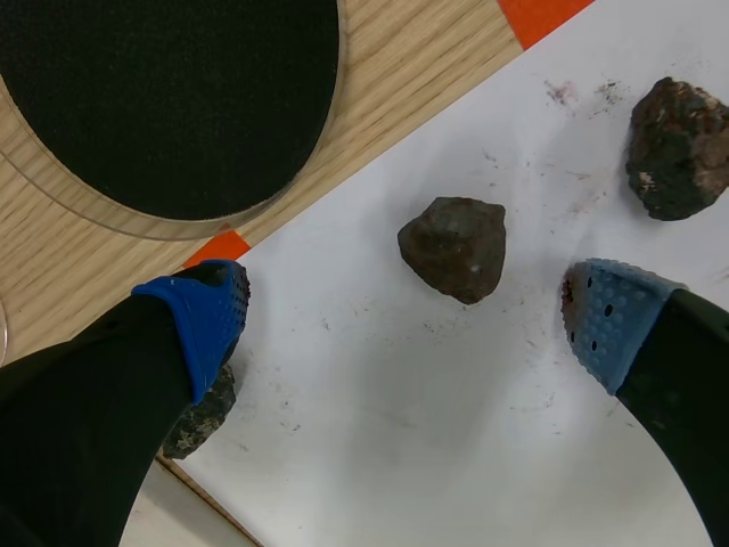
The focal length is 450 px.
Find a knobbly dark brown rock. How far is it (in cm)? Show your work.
Pixel: (453, 244)
Edges: (397, 236), (503, 258)
Span in the image = √((503 - 397)² + (258 - 236)²) = 108 px
Real span ≈ 2.5 cm
Depth = focal length · real span / span in the image = 450 · 2.5 / 108 = 10.4 cm
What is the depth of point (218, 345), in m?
0.102
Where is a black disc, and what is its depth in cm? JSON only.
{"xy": [186, 108], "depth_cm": 10.5}
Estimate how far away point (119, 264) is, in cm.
12.9
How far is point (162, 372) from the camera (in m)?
0.085
